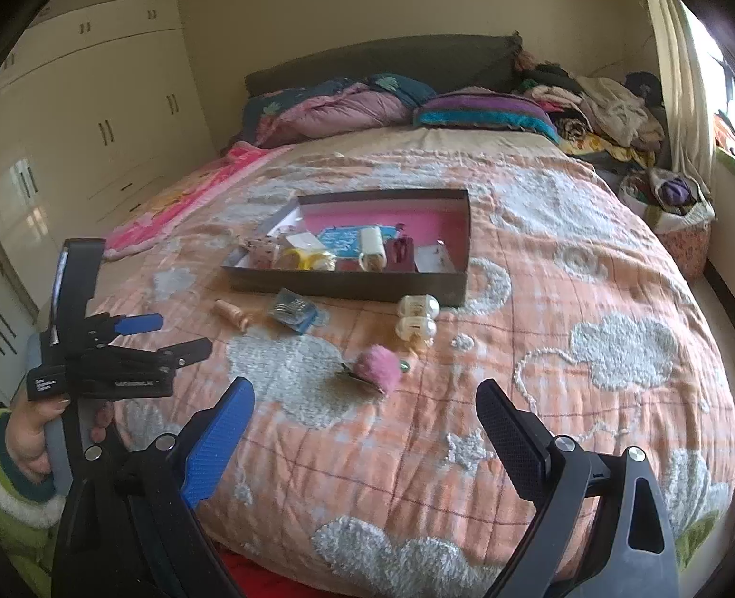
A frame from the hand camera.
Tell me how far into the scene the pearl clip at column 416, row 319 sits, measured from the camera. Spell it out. Ten inches
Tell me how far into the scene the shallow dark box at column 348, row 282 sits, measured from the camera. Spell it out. Twelve inches
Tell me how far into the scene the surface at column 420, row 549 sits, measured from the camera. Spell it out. Five inches
